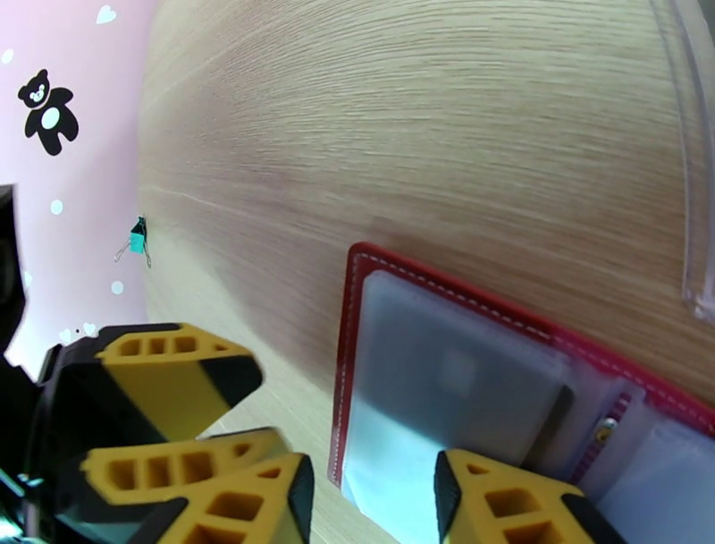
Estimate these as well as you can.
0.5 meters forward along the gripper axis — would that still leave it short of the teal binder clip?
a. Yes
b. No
b.
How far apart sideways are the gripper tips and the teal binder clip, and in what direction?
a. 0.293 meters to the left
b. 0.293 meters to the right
a.
